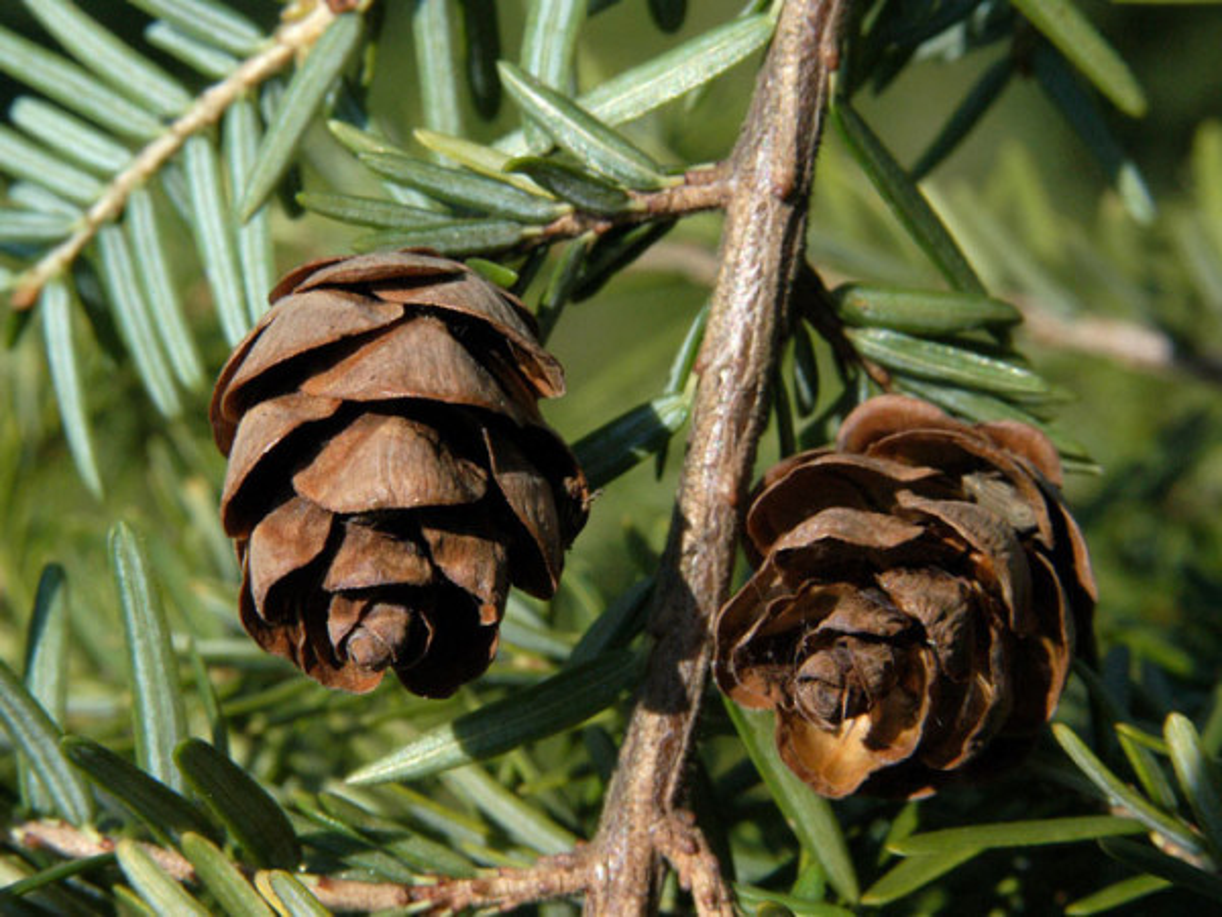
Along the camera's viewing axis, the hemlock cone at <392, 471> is 76 mm out.
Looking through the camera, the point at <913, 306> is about 94 mm away.
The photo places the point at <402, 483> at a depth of 76 mm.
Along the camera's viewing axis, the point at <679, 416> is 90 mm out.
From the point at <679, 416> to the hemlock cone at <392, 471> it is 19 mm.
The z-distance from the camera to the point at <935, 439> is 87 mm.
